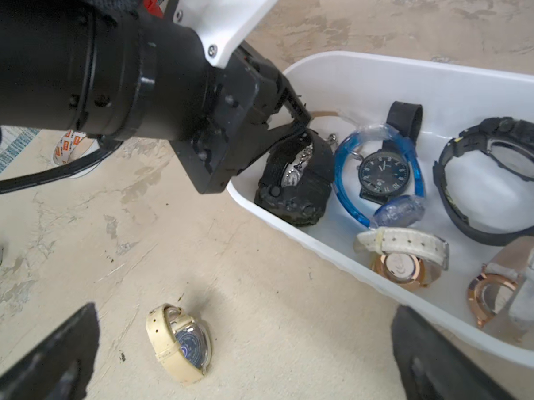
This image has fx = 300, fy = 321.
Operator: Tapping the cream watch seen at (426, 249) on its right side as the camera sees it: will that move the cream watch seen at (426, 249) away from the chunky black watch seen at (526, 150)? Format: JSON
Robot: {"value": "yes"}
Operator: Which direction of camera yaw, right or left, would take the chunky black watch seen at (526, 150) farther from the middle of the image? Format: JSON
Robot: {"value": "left"}
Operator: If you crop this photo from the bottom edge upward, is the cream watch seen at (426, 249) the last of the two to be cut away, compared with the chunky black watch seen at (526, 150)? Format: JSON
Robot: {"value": "no"}
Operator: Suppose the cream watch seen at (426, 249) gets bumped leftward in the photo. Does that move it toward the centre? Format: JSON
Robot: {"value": "yes"}
